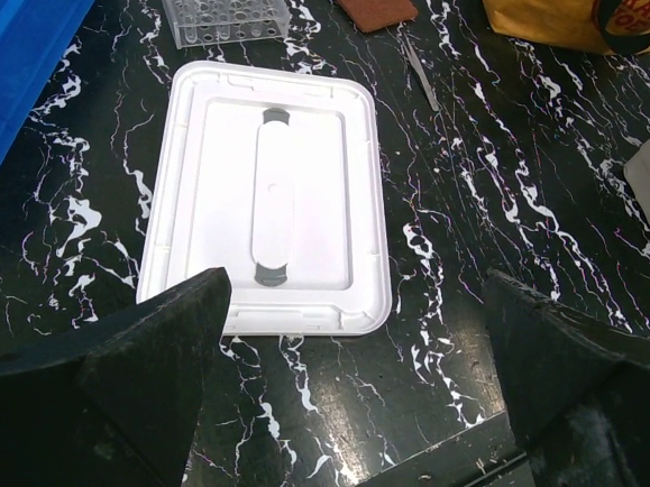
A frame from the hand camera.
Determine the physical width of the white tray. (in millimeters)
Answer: 220
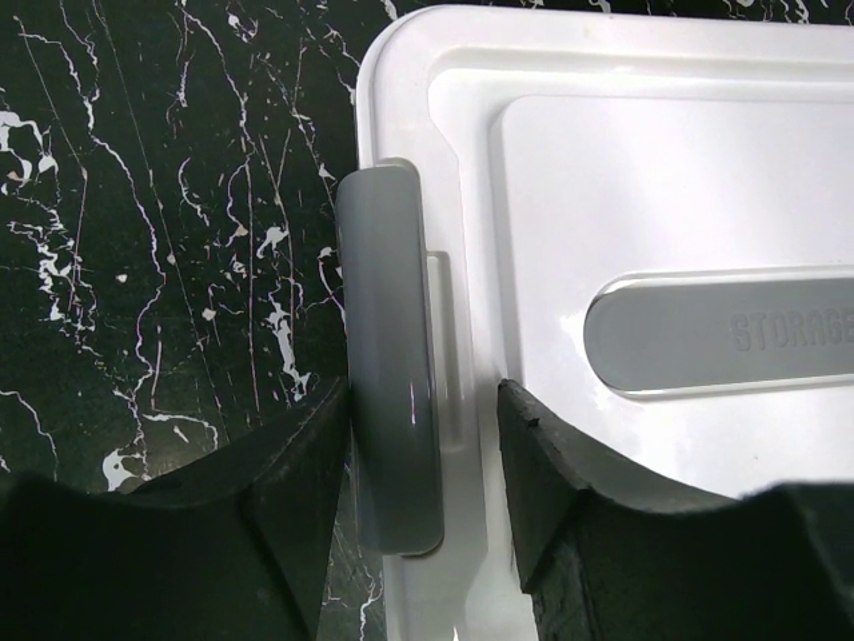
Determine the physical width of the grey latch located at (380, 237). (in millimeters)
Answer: 21
